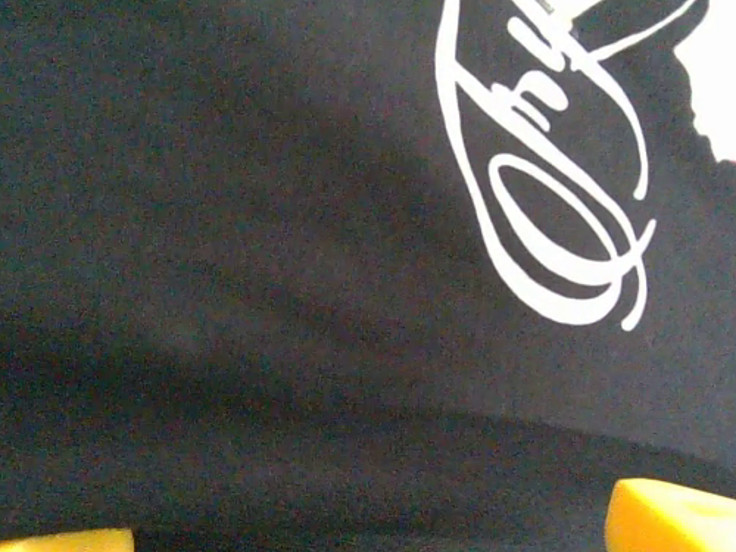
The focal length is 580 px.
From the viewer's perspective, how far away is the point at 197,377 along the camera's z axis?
0.299 feet

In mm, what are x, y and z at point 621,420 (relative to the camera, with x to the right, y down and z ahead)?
(60, 34, 137)

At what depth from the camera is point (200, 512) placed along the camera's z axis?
0.091m

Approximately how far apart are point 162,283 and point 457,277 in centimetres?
5.7

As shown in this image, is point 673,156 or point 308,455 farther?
point 673,156

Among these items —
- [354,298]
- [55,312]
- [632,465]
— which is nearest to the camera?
[55,312]

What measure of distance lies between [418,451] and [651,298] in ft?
0.237

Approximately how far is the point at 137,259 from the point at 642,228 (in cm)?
11.6

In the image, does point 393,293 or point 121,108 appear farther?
point 393,293

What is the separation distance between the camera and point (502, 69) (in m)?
0.124

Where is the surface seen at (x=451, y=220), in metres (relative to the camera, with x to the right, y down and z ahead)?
(0.017, -0.011, 0.117)

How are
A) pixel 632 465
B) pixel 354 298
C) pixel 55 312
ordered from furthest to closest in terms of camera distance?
pixel 632 465 → pixel 354 298 → pixel 55 312

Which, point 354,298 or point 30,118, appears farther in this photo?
point 354,298

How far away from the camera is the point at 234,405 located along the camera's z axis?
0.095 meters

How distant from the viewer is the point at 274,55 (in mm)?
102

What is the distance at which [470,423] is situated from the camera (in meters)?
0.118

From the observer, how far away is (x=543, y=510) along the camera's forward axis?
12.6cm

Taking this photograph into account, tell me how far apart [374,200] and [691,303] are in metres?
0.093

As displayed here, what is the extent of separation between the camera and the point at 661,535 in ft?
0.257

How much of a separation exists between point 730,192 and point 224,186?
13.8 centimetres

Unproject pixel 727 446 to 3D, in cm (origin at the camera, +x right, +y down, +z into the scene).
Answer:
(9.7, 4.6, 15.5)

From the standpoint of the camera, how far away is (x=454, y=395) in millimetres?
116
